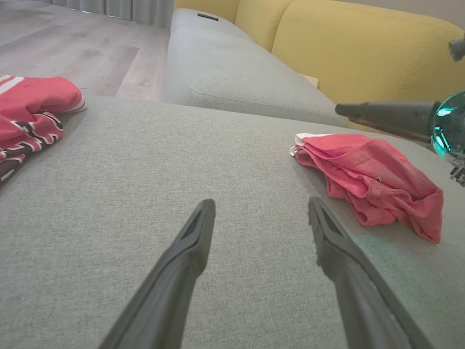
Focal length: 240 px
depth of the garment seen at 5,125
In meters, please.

Depth: 0.193 m.

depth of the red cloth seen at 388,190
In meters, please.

Depth: 0.259 m.

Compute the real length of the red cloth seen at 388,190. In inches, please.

I'd put the red cloth seen at 388,190 at 7.6 in.

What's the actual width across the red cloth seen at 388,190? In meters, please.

It measures about 0.085 m.

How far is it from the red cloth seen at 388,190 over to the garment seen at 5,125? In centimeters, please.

The distance is about 37.3 cm.

